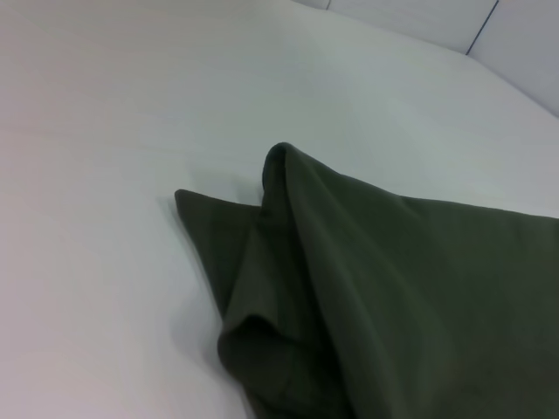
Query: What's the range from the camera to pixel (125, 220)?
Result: Roughly 0.298 metres
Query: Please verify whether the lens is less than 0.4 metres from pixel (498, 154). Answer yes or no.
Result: No
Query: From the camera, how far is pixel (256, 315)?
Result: Roughly 0.253 metres
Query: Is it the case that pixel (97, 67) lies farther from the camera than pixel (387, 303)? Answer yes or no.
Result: Yes
